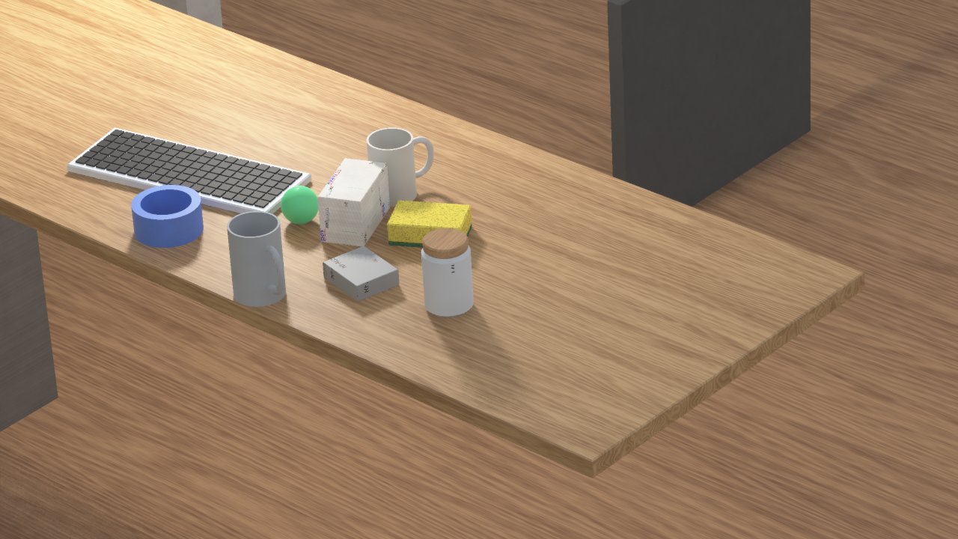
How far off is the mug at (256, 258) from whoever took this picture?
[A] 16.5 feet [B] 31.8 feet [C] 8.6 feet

[A] 16.5 feet

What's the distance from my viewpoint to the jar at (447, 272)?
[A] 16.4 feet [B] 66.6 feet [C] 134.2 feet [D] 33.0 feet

[A] 16.4 feet

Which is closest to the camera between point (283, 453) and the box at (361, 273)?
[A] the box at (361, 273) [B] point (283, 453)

[A] the box at (361, 273)

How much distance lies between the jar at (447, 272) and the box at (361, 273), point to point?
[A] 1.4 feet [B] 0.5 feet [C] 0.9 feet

[B] 0.5 feet

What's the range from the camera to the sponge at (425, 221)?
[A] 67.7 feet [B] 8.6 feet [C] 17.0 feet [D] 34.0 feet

[C] 17.0 feet

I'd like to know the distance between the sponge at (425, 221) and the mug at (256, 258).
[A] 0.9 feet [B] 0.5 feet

[A] 0.9 feet

